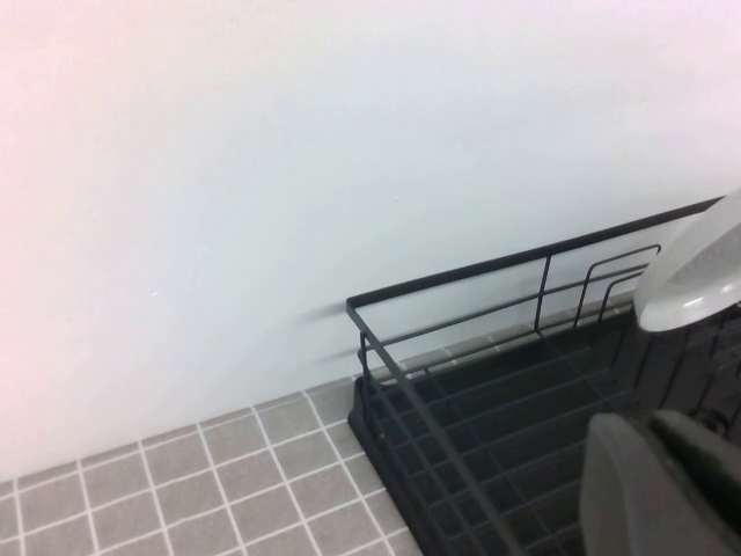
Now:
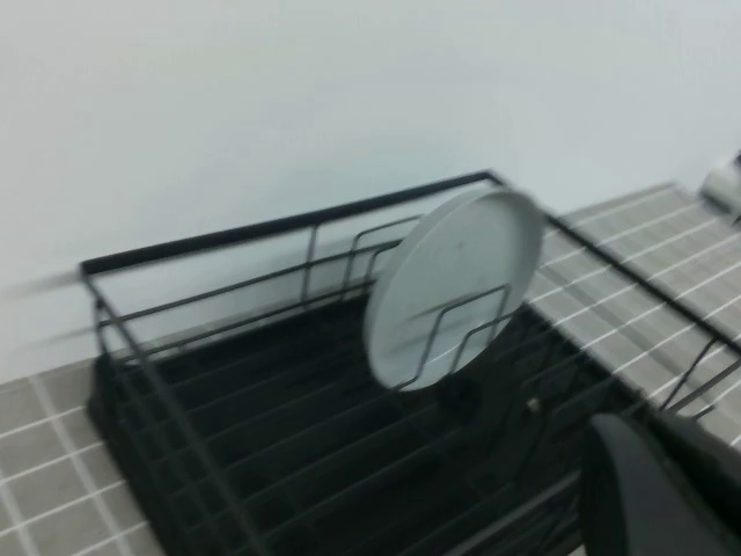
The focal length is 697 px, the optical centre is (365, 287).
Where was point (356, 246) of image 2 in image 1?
[590, 275]
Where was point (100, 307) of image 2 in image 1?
[366, 335]
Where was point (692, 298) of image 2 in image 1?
out of view
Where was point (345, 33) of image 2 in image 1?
[585, 78]
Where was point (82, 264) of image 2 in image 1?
[348, 300]
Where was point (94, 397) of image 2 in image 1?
[353, 412]
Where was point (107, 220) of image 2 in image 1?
[369, 261]
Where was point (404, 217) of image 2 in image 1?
[640, 244]
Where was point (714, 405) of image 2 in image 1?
out of view
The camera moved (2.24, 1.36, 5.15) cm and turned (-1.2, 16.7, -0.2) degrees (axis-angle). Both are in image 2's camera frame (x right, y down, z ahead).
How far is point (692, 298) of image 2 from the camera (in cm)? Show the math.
Match in image 1: out of view, so can't triangulate
Estimated depth: about 83.4 cm
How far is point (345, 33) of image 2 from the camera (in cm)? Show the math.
Match in image 1: (585, 78)
Lens distortion: small
Without the rotation = (585, 78) rotated by (1.2, -16.7, 0.2) degrees = (376, 72)
Parallax in y = 72 - 33 = 39 px
Pixels from centre = 72 - 287 = -215 px
Depth = (focal length * move down - pixels from centre * move ahead) / parallax = (697 * 1.36 - (-215) * 5.15) / 39 = (947.92 - (-1107.25)) / 39 = 2055.17 / 39 = 52.7 cm
